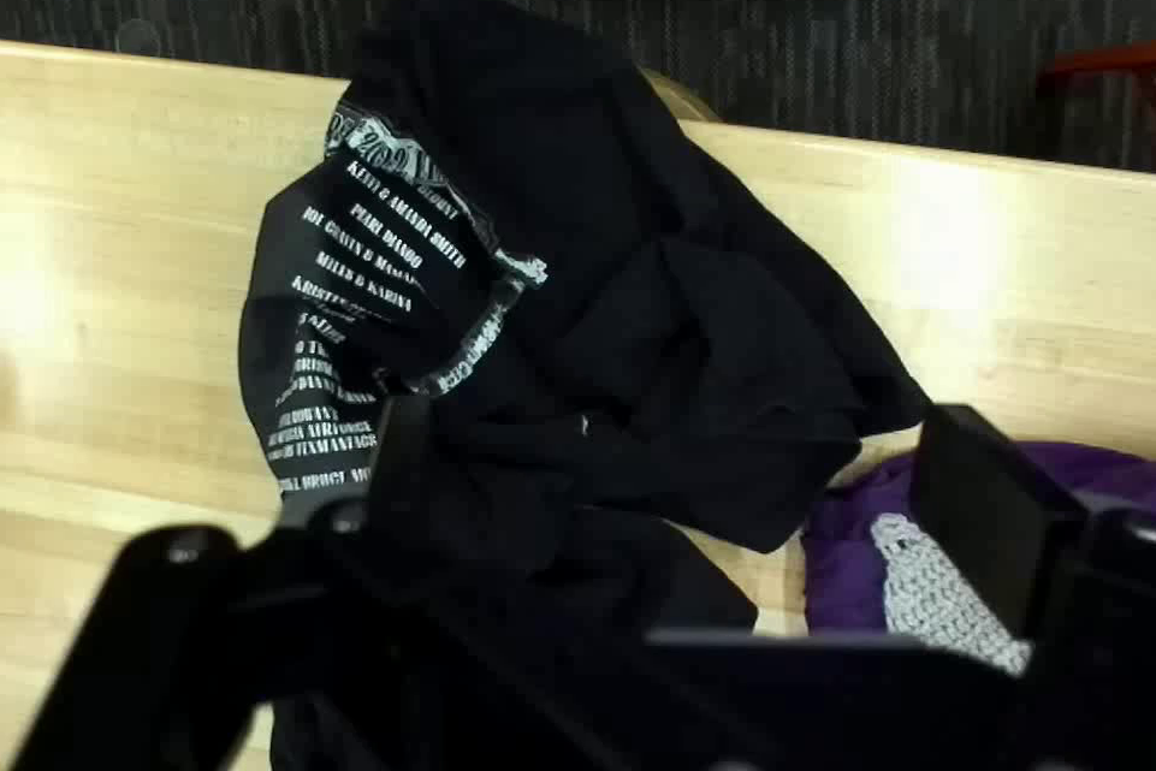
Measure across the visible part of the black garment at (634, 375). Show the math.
Physical size ~ 30.7 cm
Edges: (292, 184), (825, 482)
Apparent size = sqrt((825 - 292)**2 + (482 - 184)**2) = 611 px
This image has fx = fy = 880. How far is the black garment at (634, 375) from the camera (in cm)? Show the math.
Depth = focal length * physical size / apparent size = 880 * 30.7 / 611 = 44.2 cm
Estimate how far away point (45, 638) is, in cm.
58.0
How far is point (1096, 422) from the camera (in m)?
0.464
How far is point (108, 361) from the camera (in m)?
0.539
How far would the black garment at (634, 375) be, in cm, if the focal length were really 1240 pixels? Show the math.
Depth = focal length * physical size / apparent size = 1240 * 30.7 / 611 = 62.3 cm
